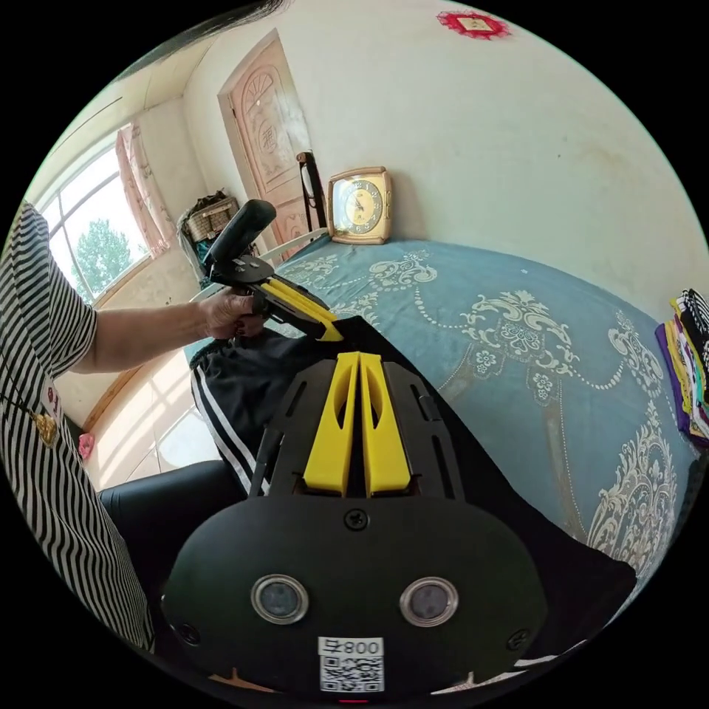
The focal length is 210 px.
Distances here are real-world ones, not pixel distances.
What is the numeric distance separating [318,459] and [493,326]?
1.515 feet

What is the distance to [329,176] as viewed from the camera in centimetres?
86.9

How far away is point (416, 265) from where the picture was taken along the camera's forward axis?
0.650 m

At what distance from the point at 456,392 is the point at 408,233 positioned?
33.70 inches

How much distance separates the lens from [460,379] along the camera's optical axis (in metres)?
0.323

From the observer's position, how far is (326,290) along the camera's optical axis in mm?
646

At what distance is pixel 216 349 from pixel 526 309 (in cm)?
77.5

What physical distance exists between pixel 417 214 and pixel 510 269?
1.556ft

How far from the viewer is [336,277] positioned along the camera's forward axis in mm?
707

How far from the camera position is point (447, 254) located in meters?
0.675

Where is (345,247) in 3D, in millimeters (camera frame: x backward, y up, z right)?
(-933, 547, -51)

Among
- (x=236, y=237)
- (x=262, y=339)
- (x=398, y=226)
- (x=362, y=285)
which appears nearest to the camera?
(x=236, y=237)

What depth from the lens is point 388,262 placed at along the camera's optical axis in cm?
71.0

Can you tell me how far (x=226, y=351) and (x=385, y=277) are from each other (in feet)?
1.671

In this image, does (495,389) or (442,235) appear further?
(442,235)

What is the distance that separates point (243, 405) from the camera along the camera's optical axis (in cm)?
33.2

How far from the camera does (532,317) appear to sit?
37.9cm

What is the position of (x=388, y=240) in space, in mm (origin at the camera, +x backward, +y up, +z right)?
(-893, 569, 156)

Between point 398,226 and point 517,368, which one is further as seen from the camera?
point 398,226

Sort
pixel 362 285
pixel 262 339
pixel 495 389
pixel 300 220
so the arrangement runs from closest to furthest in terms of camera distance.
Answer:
1. pixel 495 389
2. pixel 262 339
3. pixel 362 285
4. pixel 300 220

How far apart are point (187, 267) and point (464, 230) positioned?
3.037 m

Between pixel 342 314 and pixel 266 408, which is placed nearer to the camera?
pixel 266 408

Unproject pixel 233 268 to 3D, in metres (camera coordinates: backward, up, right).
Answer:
(-0.210, 0.109, -0.147)
